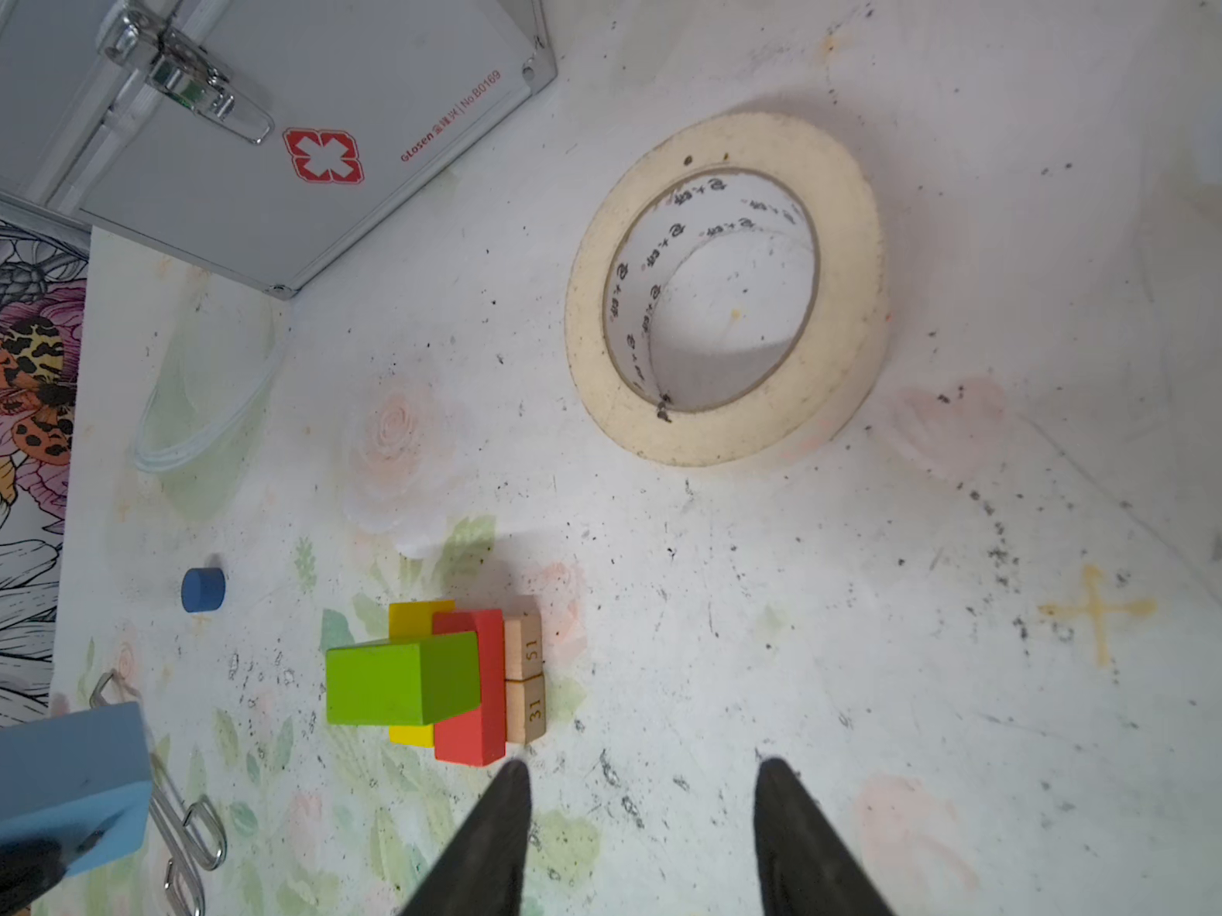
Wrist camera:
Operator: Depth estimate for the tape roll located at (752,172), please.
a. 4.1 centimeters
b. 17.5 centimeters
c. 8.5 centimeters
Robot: b
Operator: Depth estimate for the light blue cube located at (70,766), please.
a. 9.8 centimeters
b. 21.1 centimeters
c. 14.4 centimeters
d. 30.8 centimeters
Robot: c
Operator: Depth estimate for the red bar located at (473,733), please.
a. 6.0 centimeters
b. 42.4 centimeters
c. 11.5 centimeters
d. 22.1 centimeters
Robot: d
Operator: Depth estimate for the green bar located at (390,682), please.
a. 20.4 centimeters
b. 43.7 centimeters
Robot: a
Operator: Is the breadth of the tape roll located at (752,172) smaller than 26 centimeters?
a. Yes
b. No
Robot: a
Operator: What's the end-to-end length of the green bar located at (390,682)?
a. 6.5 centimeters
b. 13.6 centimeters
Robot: a
